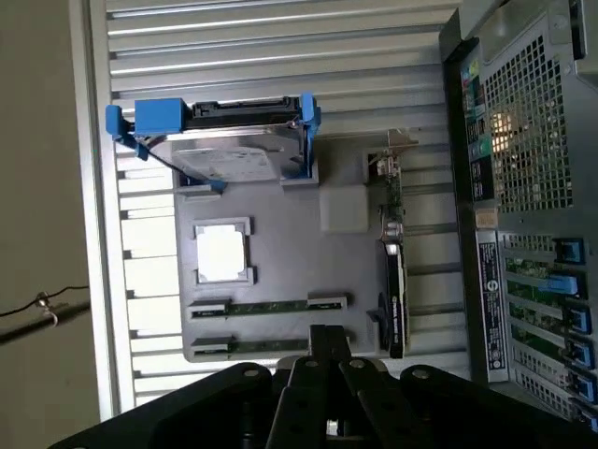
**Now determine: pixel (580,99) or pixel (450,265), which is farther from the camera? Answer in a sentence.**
Out of pixel (580,99) and pixel (450,265), the one further from the camera is pixel (450,265).

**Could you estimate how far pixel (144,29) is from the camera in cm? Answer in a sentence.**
The range from the camera to pixel (144,29) is 37.1 cm.

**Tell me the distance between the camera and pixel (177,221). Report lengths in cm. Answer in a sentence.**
The depth at pixel (177,221) is 35.7 cm.

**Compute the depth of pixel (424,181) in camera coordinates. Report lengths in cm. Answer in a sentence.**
The depth at pixel (424,181) is 36.2 cm.

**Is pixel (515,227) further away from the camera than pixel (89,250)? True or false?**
false

